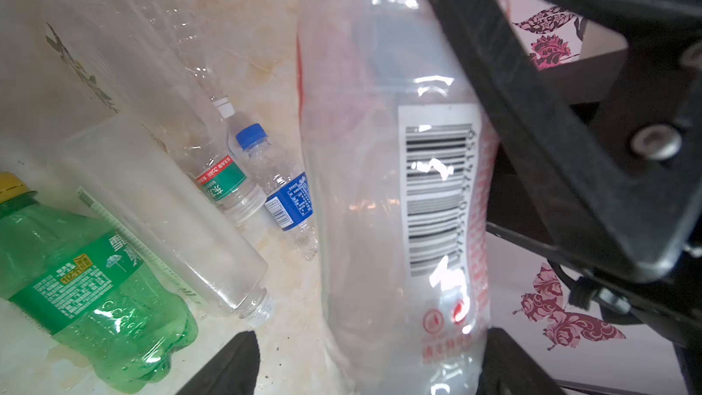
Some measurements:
Q1. Tell me how far the end effector's fingertips are from the green bottle. I need it in inches.
A1. 7.8 inches

